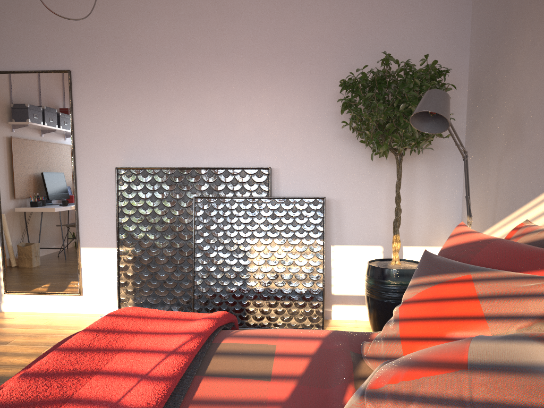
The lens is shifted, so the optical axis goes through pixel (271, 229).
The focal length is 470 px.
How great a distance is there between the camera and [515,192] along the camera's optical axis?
273 cm

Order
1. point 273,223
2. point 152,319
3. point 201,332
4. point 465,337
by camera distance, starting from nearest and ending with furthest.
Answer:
point 465,337, point 201,332, point 152,319, point 273,223

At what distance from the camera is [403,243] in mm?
3751

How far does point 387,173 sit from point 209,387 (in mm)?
2666

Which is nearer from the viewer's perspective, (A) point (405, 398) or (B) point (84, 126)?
(A) point (405, 398)

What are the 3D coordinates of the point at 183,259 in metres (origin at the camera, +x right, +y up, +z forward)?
(-0.71, -0.24, 3.78)

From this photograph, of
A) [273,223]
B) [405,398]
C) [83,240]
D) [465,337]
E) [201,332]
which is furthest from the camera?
[83,240]

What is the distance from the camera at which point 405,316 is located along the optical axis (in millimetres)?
1639

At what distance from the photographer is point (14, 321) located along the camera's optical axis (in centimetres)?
382

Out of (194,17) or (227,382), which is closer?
(227,382)

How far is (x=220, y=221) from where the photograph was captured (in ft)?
12.0

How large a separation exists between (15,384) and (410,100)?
266 centimetres

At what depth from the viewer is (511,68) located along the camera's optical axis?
9.19ft

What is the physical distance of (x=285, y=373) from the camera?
1.57m

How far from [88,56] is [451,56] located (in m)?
2.84

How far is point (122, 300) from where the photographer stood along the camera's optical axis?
3843 millimetres

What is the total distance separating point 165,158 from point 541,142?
2.65 m

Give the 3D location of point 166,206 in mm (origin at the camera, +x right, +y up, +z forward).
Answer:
(-849, 184, 3766)

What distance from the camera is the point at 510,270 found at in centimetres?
165

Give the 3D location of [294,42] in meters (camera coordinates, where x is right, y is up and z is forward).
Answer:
(0.17, 1.44, 3.63)

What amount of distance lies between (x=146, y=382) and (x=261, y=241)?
237 cm

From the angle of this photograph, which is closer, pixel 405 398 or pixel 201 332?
pixel 405 398

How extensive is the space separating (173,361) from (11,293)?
10.7ft
